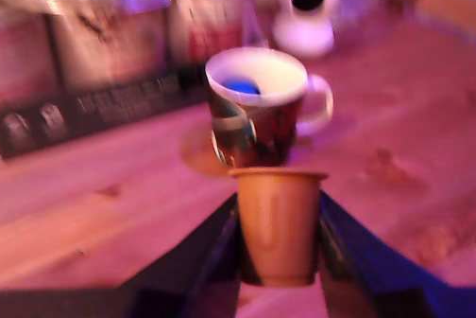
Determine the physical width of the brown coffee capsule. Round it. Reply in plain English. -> Maybe 2 centimeters.
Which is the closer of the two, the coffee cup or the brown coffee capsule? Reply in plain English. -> The brown coffee capsule sits closer.
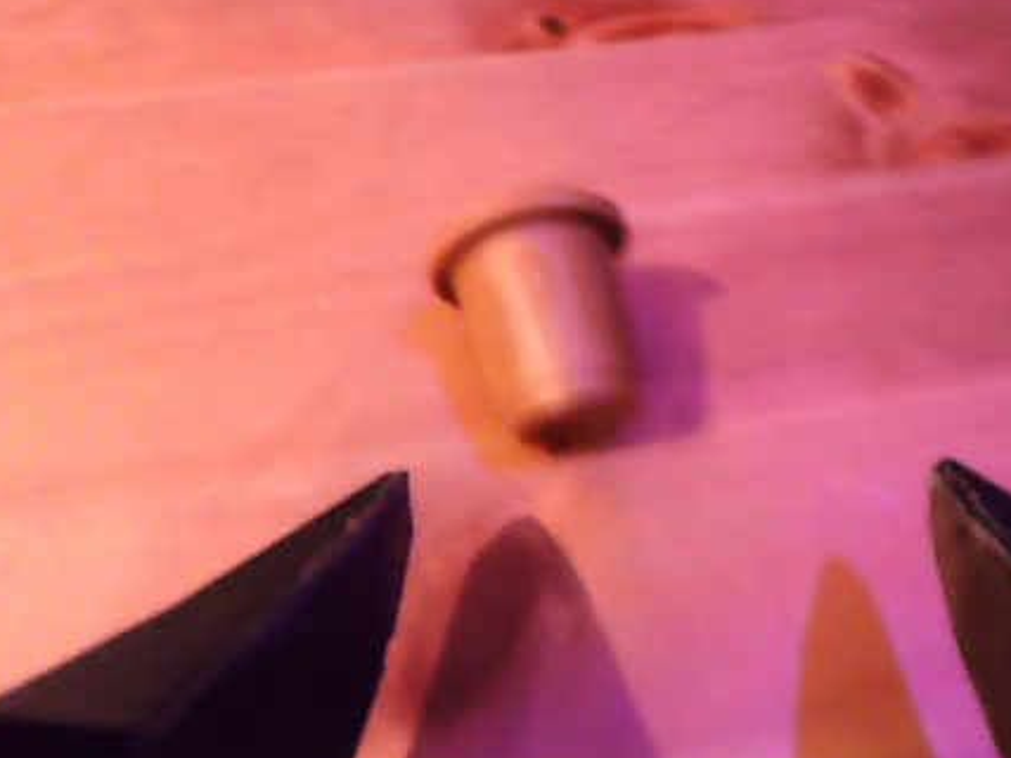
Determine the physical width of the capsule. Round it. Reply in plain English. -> Maybe 2 centimeters.
